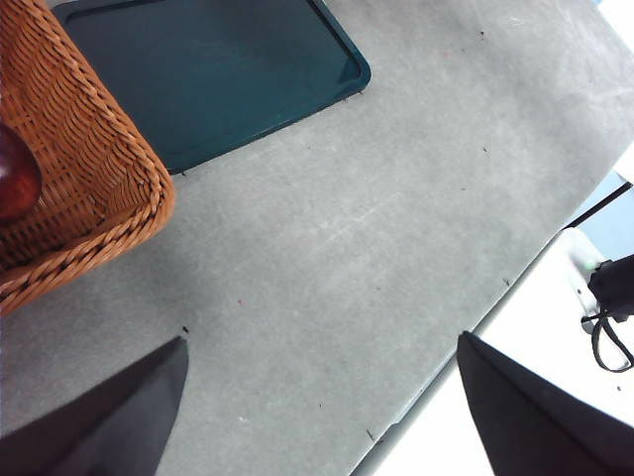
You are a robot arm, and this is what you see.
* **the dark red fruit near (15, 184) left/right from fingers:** 171 mm left
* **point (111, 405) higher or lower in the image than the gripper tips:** lower
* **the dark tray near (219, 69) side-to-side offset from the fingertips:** 95 mm left
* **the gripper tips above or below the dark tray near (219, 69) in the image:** below
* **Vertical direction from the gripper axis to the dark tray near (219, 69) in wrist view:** up
